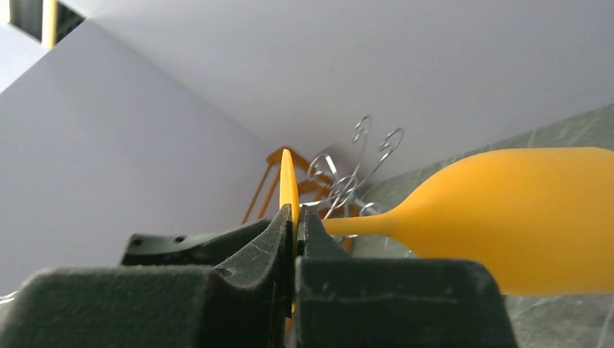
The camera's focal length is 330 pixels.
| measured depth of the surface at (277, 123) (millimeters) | 945 |
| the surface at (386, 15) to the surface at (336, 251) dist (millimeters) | 593 |
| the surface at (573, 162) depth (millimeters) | 146 |
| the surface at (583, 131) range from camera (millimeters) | 572 |
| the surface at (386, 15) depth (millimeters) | 580 |
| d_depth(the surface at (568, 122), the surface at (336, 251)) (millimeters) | 515 |
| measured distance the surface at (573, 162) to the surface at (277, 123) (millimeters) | 837 |
